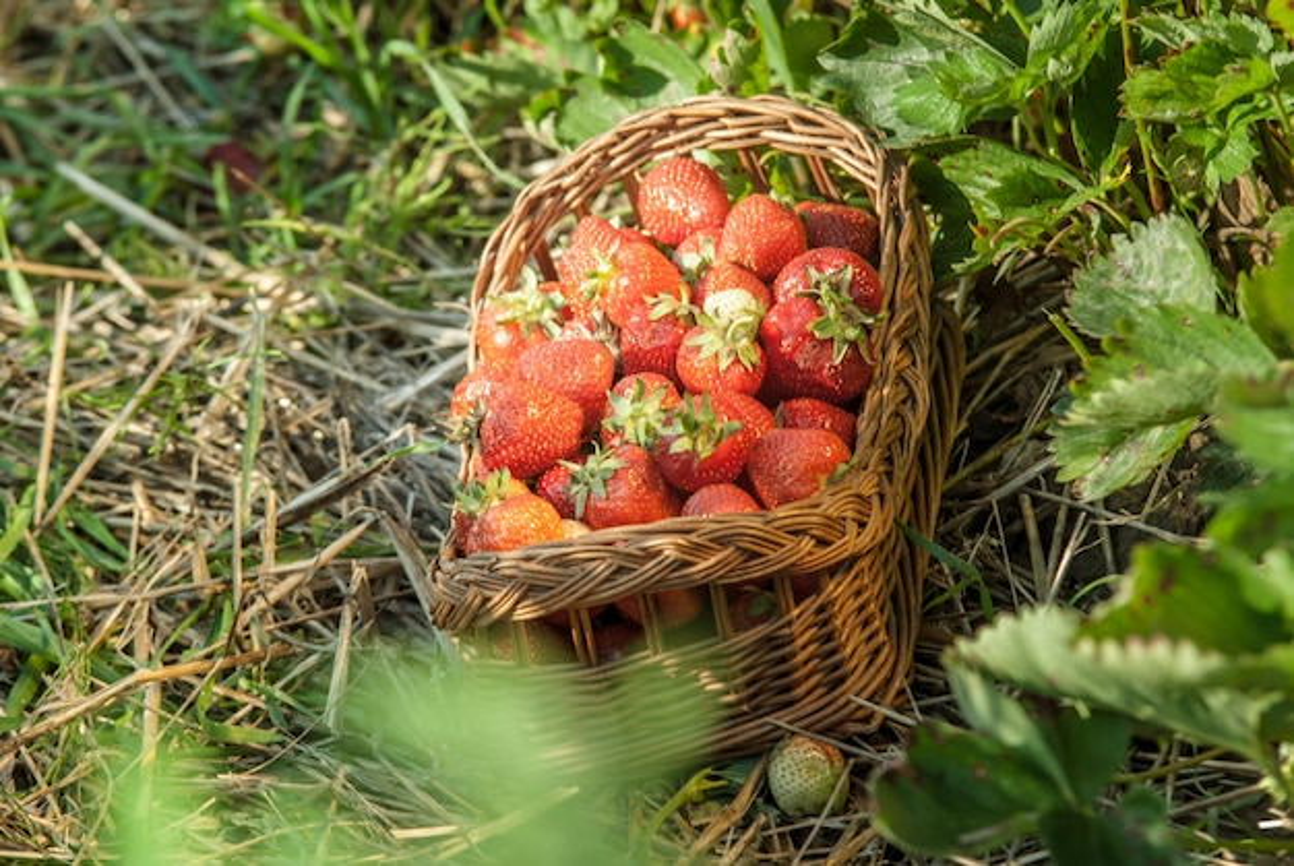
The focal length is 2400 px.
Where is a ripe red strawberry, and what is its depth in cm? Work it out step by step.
Location: (815, 350)
Edge pixels: (763, 348), (871, 352)
Size in pixels = √((871 - 763)² + (352 - 348)²) = 108 px
Actual size ≈ 3.8 cm
Distance = focal length × actual size / size in pixels = 2400 × 3.8 / 108 = 84.4 cm
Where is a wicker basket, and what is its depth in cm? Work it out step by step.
Location: (734, 550)
Edge pixels: (703, 749), (790, 104)
Size in pixels = √((790 - 703)² + (749 - 104)²) = 651 px
Actual size ≈ 22.0 cm
Distance = focal length × actual size / size in pixels = 2400 × 22.0 / 651 = 81.1 cm
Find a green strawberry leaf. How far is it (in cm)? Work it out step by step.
Location: (1164, 368)
Edge pixels: (1061, 422), (1253, 333)
Size in pixels = √((1253 - 1061)² + (422 - 333)²) = 212 px
Actual size ≈ 6.3 cm
Distance = focal length × actual size / size in pixels = 2400 × 6.3 / 212 = 71.3 cm
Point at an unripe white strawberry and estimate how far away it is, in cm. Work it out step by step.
Location: (807, 778)
Edge pixels: (780, 743), (836, 813)
Size in pixels = √((836 - 780)² + (813 - 743)²) = 90 px
Actual size ≈ 3.0 cm
Distance = focal length × actual size / size in pixels = 2400 × 3.0 / 90 = 80.0 cm
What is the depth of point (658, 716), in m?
0.80
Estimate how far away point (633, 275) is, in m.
0.87
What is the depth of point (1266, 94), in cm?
77.8
